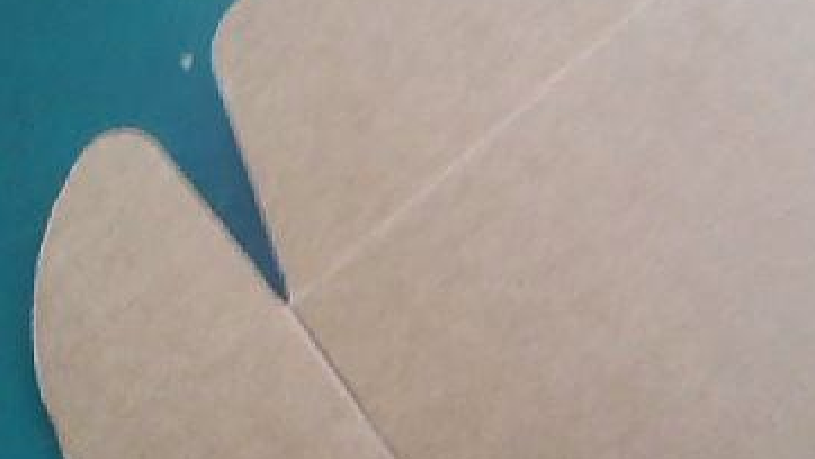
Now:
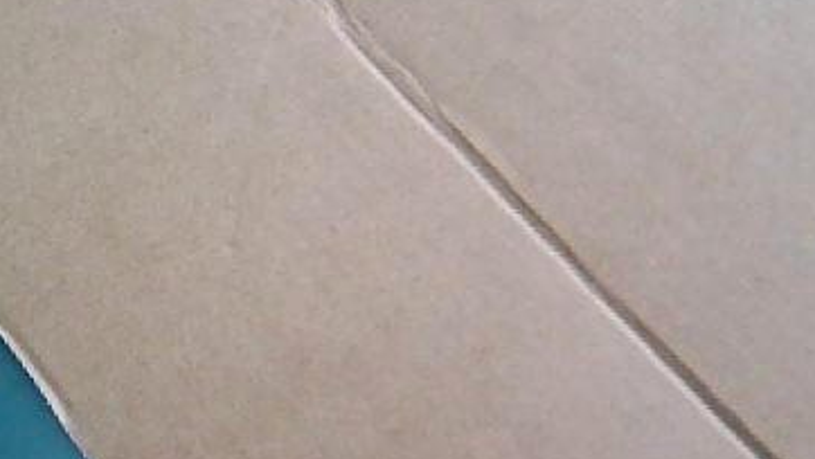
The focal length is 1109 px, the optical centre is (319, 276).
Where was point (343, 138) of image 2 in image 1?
out of view
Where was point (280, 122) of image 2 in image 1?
out of view
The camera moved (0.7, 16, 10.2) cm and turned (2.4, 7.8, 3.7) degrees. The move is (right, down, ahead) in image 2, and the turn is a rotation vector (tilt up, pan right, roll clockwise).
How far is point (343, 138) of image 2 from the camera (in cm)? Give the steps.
Match in image 1: out of view, so can't triangulate
Depth by eye ≈ 24.2 cm
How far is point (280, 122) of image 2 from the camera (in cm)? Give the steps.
Match in image 1: out of view, so can't triangulate
Depth by eye ≈ 24.4 cm
